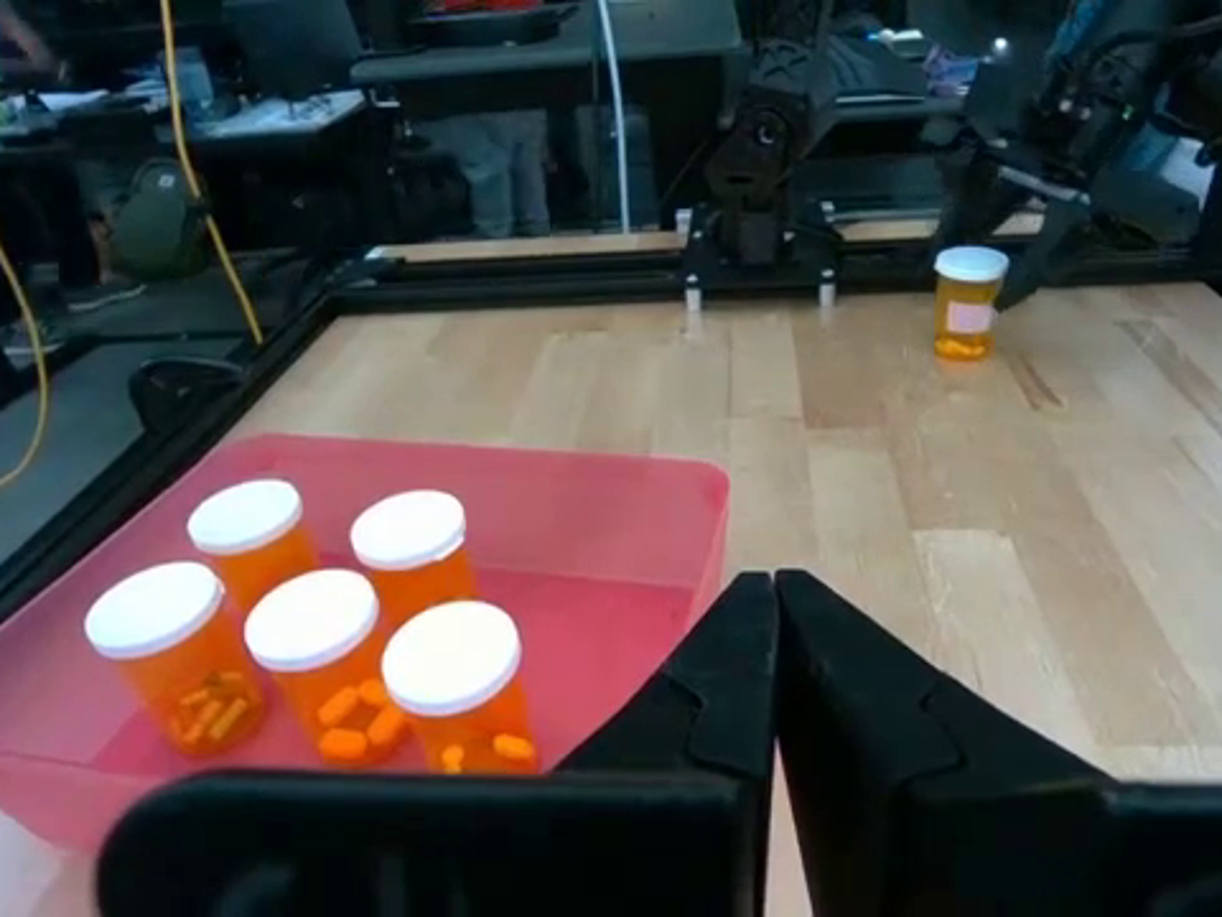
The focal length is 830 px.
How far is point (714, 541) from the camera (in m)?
0.347
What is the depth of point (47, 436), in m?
2.096
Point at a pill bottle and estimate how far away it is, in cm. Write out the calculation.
Pixel: (156, 627)
Edge pixels: (132, 577), (241, 740)
Size in the image = √((241 − 132)² + (740 − 577)²) = 196 px
True size ≈ 7.8 cm
Depth = focal length × true size / size in the image = 830 × 7.8 / 196 = 33.0 cm
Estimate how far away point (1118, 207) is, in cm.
48.7
